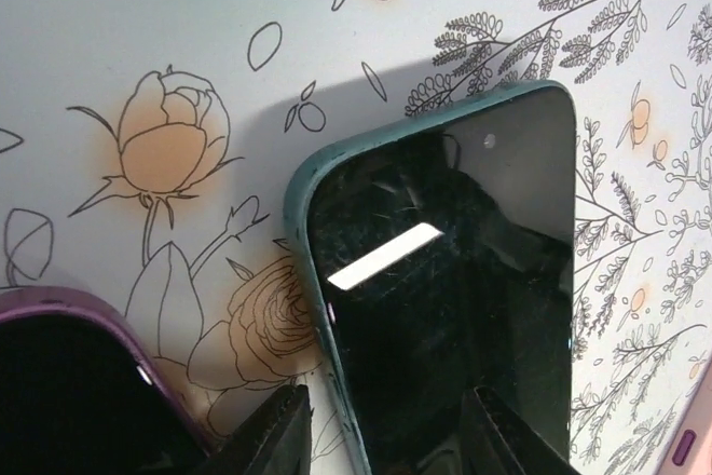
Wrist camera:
from the fingertips, is the teal case at pixel (297,216) under 0.03 metres away
Answer yes or no.
no
